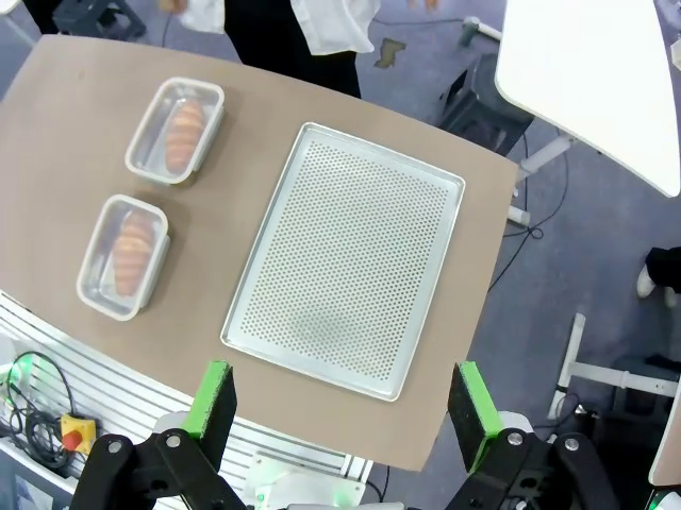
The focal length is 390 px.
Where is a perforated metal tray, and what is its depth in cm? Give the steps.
Location: (349, 268)
Edge pixels: (306, 374), (388, 149)
Span in the image = √((388 − 306)² + (374 − 149)²) = 239 px
Actual span ≈ 41.0 cm
Depth = focal length × actual span ÷ span in the image = 390 × 41.0 ÷ 239 = 66.9 cm
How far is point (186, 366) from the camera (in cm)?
59.9
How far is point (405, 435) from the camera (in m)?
0.61
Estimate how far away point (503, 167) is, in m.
0.68
